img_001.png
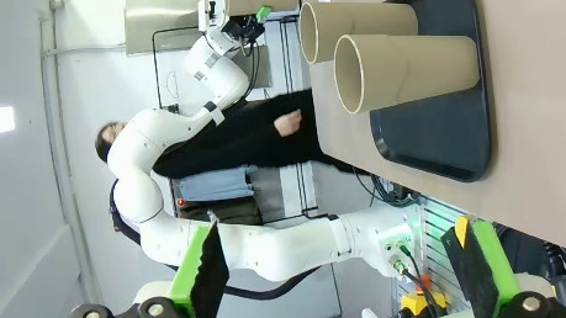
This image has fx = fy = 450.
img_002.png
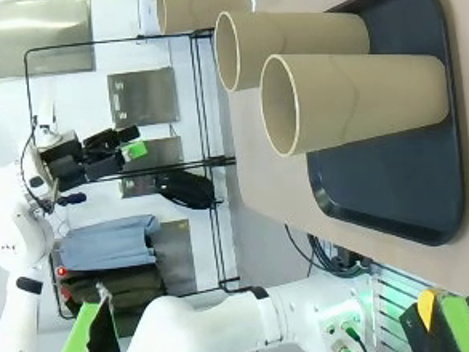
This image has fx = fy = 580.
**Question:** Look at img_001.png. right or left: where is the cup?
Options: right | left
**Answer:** right

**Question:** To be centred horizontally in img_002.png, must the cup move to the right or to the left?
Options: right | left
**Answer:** left

